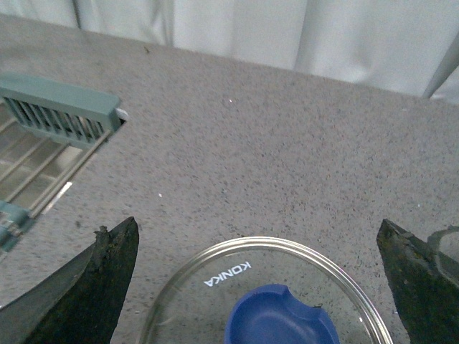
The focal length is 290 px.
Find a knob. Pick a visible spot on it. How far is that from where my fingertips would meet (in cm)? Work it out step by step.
Where the fingertips would meet: at (257, 228), depth ≈ 10.2 cm
Knob: at (280, 318), depth ≈ 14.8 cm
Forward = object depth - fingertip depth = 14.8 - 10.2 = 4.6 cm
Right of the fingertips ≈ 1.6 cm
Down from the fingertips ≈ 5.5 cm
Straight-line distance = √(forward² + right² + down²) = √(4.6² + 1.6² + 5.5²) = 7.3 cm
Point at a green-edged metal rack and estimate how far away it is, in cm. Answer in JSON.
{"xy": [50, 143], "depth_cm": 39.5}
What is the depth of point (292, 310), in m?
0.149
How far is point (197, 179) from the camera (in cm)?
27.7
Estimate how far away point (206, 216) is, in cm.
24.9
